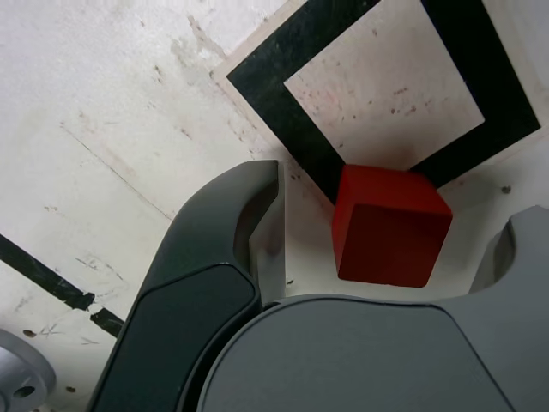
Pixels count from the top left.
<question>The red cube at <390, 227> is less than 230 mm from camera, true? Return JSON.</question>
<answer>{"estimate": true}</answer>
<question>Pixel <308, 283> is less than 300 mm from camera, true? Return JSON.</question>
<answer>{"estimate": true}</answer>
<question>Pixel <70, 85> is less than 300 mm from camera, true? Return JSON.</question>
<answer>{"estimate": true}</answer>
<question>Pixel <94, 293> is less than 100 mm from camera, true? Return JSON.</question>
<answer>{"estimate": false}</answer>
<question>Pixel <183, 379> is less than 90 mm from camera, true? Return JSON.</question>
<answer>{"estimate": true}</answer>
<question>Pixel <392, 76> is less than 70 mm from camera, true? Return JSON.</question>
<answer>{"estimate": false}</answer>
